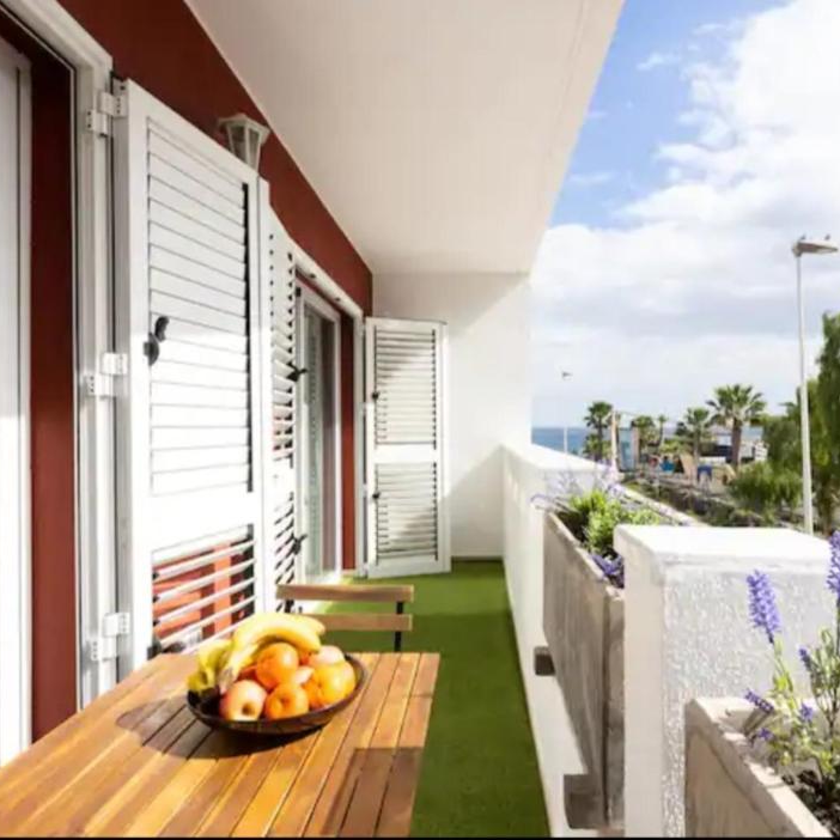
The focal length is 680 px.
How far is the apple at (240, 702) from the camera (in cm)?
102.1
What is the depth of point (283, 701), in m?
1.033
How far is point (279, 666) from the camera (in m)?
1.100
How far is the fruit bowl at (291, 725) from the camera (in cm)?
102.3
